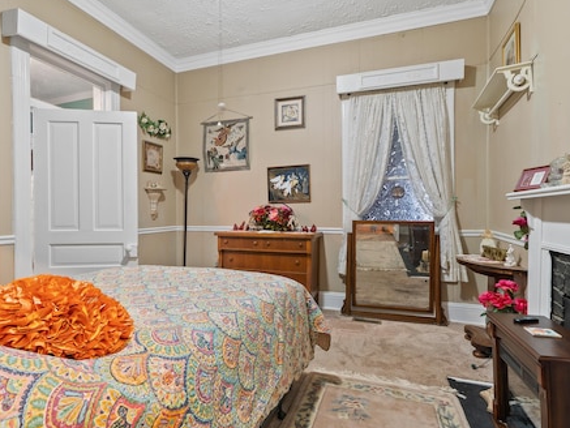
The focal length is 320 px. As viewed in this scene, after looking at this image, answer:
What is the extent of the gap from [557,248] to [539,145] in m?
0.75

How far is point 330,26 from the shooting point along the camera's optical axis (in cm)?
352

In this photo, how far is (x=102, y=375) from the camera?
74 cm

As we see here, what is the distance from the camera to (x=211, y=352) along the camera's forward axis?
1030 mm

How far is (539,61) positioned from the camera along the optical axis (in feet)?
6.80

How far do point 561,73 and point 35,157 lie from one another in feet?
12.7

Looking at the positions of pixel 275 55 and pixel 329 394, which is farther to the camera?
pixel 275 55

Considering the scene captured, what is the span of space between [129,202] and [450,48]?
3.62 m

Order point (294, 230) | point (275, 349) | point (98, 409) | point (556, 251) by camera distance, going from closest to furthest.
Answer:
point (98, 409) < point (275, 349) < point (556, 251) < point (294, 230)

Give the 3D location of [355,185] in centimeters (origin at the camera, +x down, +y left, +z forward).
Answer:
(-32, -76, 354)

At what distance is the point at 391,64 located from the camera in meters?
3.46

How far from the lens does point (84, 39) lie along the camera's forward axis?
9.55 feet

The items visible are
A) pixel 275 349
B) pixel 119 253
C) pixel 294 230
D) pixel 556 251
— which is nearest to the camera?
pixel 275 349

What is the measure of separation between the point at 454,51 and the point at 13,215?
4315 millimetres

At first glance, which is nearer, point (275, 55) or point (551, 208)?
point (551, 208)

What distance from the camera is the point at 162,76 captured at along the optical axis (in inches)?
157

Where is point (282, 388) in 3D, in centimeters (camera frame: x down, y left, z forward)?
(81, 2, 150)

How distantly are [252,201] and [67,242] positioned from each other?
2.01 meters

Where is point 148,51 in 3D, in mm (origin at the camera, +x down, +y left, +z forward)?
(-1970, 1670, 3698)

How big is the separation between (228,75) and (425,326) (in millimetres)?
3668

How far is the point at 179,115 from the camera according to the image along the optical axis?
13.9 feet

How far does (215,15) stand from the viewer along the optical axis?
10.6 ft

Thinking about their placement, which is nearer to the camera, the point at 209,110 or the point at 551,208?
the point at 551,208
